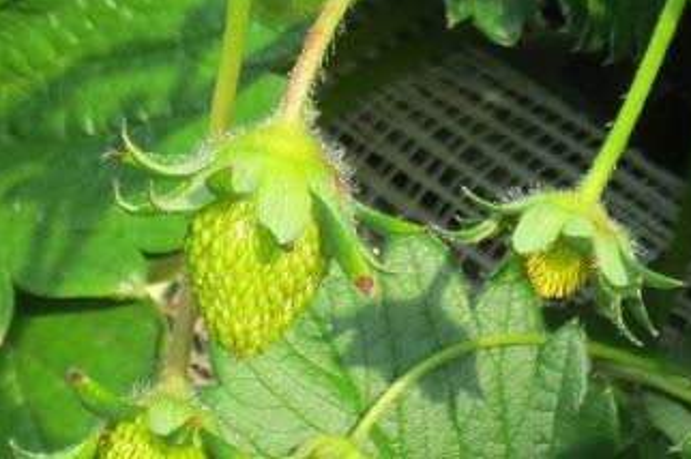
[request] Could you tell me the width of the unripe green strawberry near 250,275 (centimetres)?
[reply] 1.2
